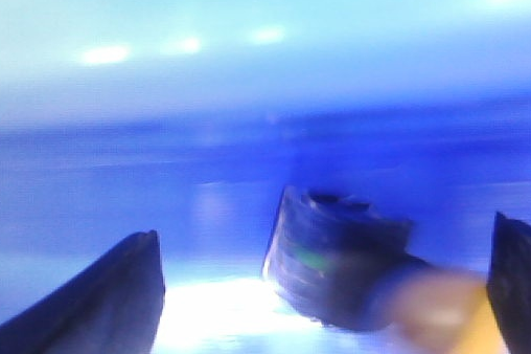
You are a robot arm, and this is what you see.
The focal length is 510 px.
<question>How do I reposition the tool tip sideways and up or down so it's aimed at the blurred yellow button near (474, 346)?</question>
<answer>Right: 4.3 cm, down: 4.3 cm.</answer>
<question>The blurred yellow button near (474, 346) — how far ahead of the fingertips along the approach axis?</question>
<answer>2.1 cm.</answer>
